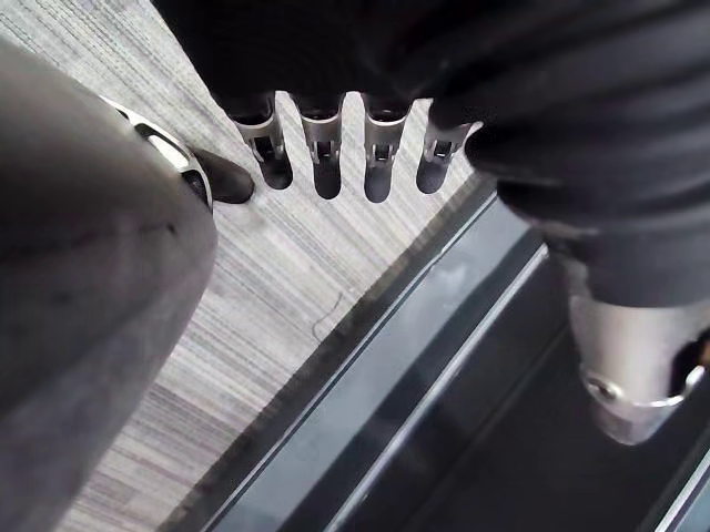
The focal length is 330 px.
In terms of distance to the camera, which is greater: the spot at (318, 126) or the spot at (433, 337)? Answer in a sentence.
The spot at (433, 337) is more distant.
How far away does the spot at (19, 490) sit from the point where this was shot? Answer in a sentence.
I'd say 110 millimetres.
Need the closer of the spot at (261, 177) and the spot at (398, 195) to the camera. Answer in a sentence.
Pretty sure it's the spot at (261, 177).
